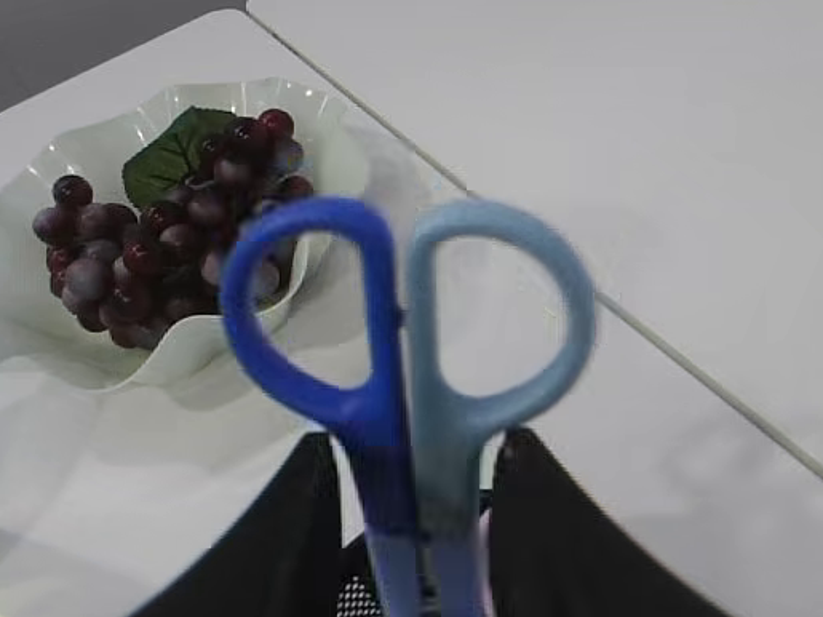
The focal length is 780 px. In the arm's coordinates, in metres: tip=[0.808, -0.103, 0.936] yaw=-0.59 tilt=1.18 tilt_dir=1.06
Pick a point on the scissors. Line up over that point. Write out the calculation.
Scissors: pixel (413, 454)
Spot straight below the gripper: (411, 452)
Offset right in the picture ≈ 0.002 m
Offset up in the picture ≈ -0.007 m
Picture right, in the arm's axes = (cos(yaw), sin(yaw)) = (cos(-0.59), sin(-0.59)) = (0.831, -0.556)
Picture up, in the arm's axes = (-sin(yaw), cos(yaw)) = (0.556, 0.831)
Move = offset right × picture right + offset up × picture up = 0.002 × (0.831, -0.556) + (-0.007) × (0.556, 0.831) = (-0.002, -0.007) m
New position = tip + move = (0.808, -0.103) + (-0.002, -0.007) = (0.806, -0.110) m
Length of the move = √((-0.002)² + (-0.007)²) = 0.007 m
Lined up before the move (within 0.02 m)? 0.007 < 0.02, so yes
